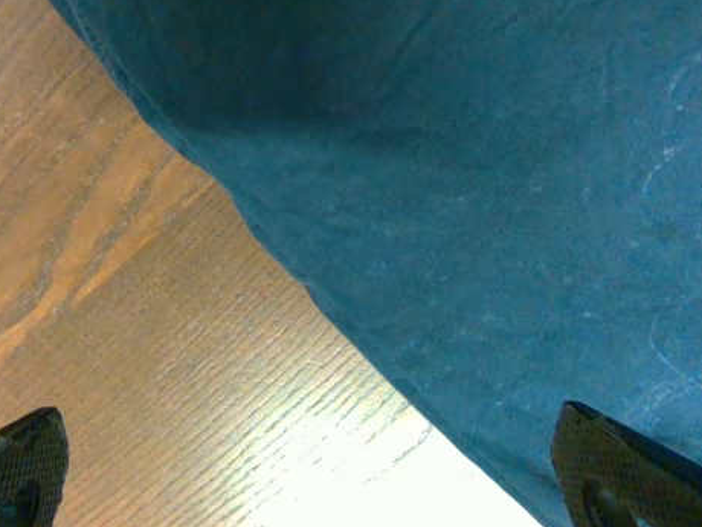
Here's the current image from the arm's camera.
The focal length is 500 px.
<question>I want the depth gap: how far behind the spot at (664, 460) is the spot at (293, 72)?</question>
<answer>roughly 147 millimetres</answer>
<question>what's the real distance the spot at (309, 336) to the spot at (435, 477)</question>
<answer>roughly 95 millimetres</answer>
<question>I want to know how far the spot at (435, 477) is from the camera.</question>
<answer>roughly 252 millimetres</answer>
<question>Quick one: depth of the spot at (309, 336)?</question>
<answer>roughly 245 millimetres</answer>
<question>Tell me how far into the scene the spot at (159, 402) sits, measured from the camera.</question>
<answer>roughly 246 millimetres</answer>
